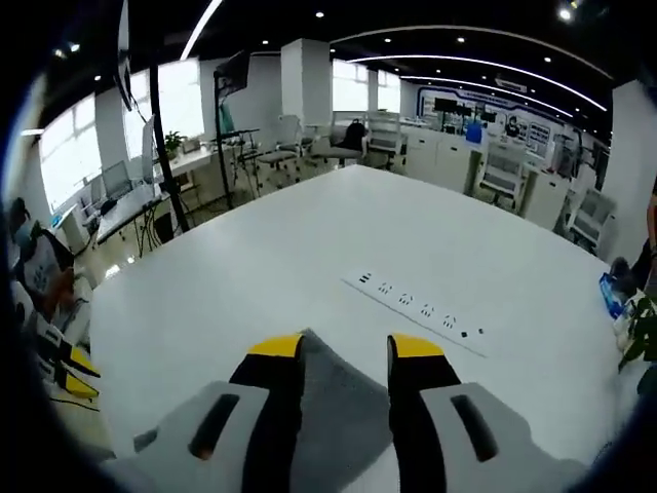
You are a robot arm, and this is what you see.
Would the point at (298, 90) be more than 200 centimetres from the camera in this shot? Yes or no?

yes

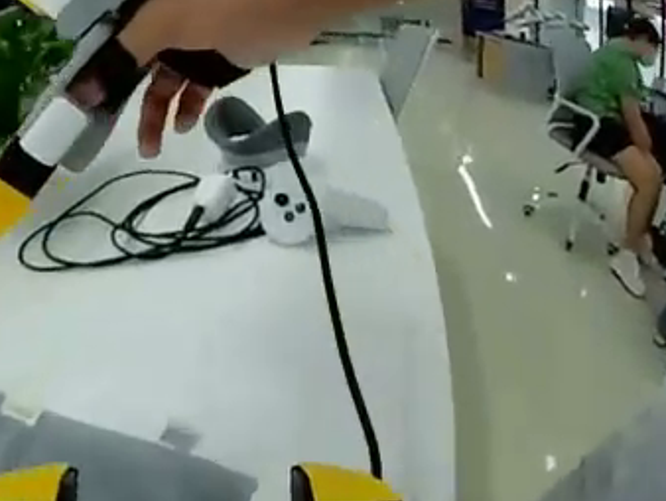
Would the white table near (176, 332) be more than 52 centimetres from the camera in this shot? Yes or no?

no

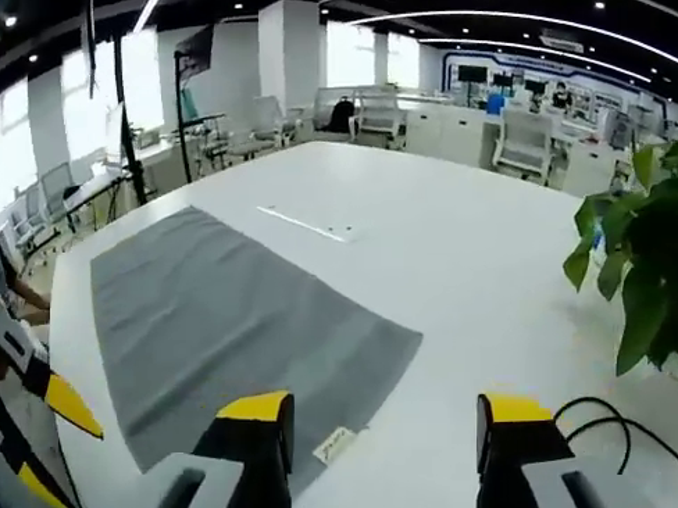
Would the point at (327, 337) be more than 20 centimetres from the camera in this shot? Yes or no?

yes

